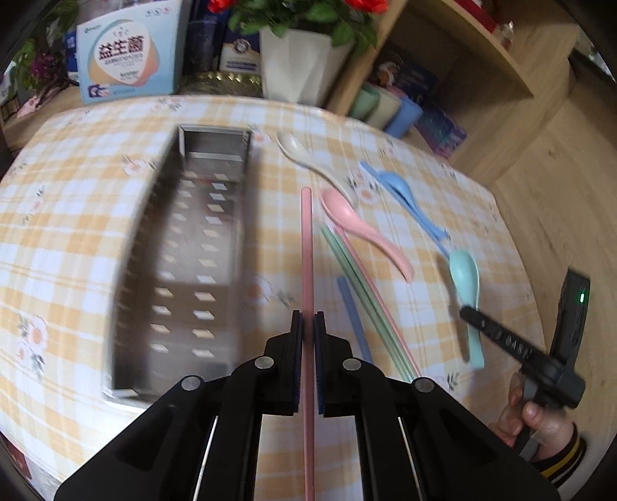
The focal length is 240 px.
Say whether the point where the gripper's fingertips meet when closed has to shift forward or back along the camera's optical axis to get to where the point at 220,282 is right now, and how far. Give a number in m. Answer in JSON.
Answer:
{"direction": "forward", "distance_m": 0.064}

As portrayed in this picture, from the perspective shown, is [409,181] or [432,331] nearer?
[432,331]

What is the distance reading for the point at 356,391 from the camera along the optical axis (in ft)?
0.21

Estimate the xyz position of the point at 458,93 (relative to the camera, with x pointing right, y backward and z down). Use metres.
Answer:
(0.487, -0.508, -0.523)

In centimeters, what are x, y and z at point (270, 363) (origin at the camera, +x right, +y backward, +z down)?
(-1.2, -7.3, 3.6)

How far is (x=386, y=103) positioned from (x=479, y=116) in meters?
0.33

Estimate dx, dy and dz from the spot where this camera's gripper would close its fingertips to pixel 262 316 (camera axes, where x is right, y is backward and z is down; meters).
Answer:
(-0.037, -0.063, 0.016)

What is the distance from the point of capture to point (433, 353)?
0.740 ft

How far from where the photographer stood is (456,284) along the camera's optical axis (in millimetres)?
247

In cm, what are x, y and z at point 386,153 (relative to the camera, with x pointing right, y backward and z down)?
(15.3, -40.8, -19.6)

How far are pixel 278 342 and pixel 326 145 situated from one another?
340 millimetres

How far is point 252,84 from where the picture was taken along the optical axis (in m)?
0.46

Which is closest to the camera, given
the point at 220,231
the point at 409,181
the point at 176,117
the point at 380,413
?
the point at 380,413

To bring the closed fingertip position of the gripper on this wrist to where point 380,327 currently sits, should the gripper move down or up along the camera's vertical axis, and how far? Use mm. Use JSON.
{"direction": "down", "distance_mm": 36}

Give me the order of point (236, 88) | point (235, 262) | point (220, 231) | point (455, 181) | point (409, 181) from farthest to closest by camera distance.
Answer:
1. point (455, 181)
2. point (236, 88)
3. point (409, 181)
4. point (220, 231)
5. point (235, 262)

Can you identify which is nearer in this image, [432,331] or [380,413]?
[380,413]

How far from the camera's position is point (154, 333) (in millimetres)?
155

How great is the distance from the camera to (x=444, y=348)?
0.23 metres

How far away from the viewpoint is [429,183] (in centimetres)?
41.3

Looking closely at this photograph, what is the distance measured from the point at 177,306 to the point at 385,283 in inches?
8.28

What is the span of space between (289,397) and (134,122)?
422 millimetres

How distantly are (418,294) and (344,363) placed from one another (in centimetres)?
22.2

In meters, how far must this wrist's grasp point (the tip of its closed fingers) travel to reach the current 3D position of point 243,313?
0.08

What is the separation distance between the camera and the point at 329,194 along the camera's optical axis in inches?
10.37

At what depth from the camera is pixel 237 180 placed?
0.841 feet

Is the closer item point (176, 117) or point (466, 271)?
point (466, 271)

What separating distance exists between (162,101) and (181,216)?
0.29 metres
